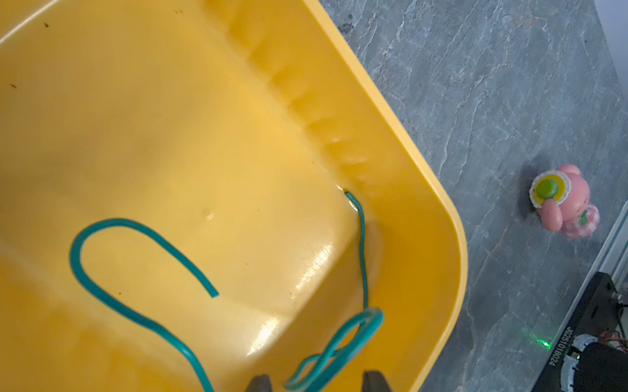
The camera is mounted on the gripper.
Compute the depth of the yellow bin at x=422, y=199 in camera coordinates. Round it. ~7 in
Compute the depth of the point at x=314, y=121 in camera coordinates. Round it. ~7 in
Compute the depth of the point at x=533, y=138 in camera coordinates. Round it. ~12 in
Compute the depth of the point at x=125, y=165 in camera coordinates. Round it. ~6 in
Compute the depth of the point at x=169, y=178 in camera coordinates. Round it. ~7 in
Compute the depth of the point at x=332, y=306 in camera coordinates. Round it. ~8 in
